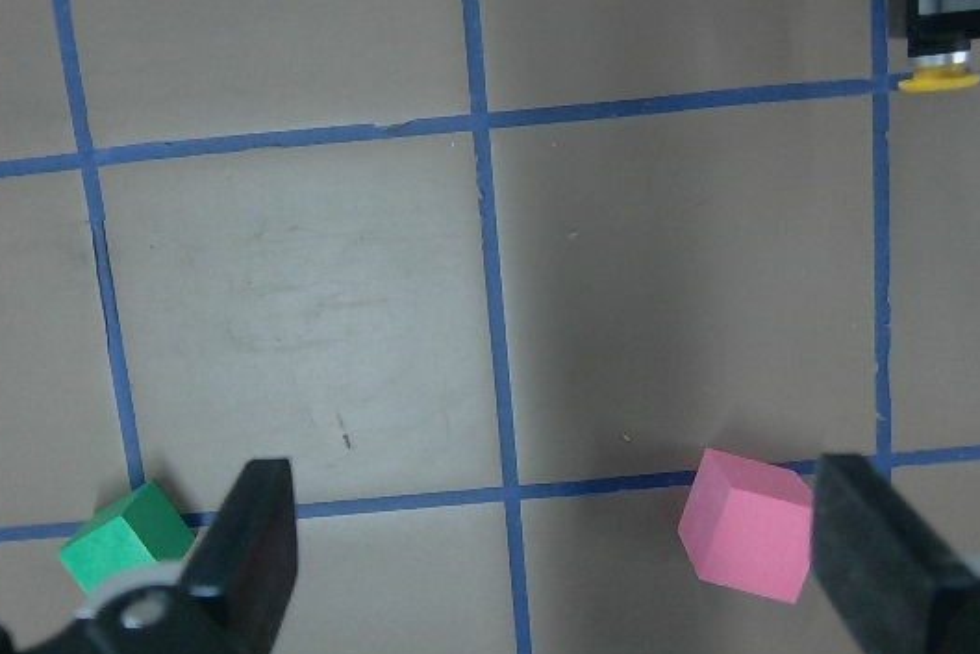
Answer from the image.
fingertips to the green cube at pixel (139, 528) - 440 mm.
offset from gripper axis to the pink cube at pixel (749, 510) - Right by 128 mm, then down by 168 mm.
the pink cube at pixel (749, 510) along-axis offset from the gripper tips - 307 mm.
